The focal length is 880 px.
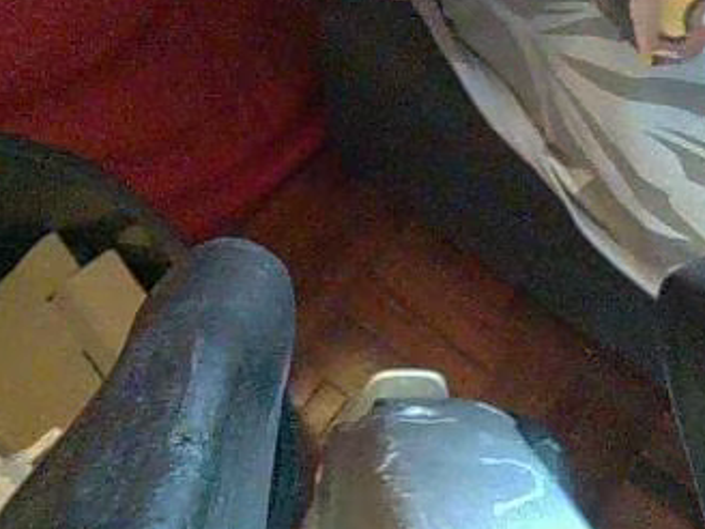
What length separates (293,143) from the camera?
26.31 inches

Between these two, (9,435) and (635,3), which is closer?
(635,3)

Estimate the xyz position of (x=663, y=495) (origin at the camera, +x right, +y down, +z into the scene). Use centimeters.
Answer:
(22.8, 17.1, 62.8)

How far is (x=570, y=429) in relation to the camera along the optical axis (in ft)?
2.116

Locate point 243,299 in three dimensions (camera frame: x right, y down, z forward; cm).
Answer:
(-1.1, 0.4, 8.7)

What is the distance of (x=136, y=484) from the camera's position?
6.2cm

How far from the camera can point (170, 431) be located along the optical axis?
0.066 metres

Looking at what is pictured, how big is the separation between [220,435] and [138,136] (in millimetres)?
502

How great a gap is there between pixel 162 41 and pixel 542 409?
376 millimetres

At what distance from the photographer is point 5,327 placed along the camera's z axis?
0.498 meters

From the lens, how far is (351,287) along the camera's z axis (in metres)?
0.686

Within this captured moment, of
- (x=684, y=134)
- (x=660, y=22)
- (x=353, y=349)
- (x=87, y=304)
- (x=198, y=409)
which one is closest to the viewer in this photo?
(x=198, y=409)

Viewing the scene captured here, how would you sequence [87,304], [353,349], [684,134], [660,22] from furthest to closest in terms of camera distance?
[353,349] → [87,304] → [684,134] → [660,22]

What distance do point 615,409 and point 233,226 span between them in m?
0.327

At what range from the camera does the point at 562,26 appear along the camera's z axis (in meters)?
0.354

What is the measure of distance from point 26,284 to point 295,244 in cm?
25.0

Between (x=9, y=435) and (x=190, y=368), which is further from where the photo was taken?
(x=9, y=435)

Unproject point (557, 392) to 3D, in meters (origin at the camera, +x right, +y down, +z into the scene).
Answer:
(0.155, 0.098, 0.652)

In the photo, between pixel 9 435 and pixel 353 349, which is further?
pixel 353 349

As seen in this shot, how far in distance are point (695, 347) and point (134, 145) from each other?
19.40 inches

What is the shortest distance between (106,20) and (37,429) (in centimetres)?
22.6

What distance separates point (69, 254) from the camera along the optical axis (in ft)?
1.539

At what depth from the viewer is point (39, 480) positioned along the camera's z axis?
0.065 m
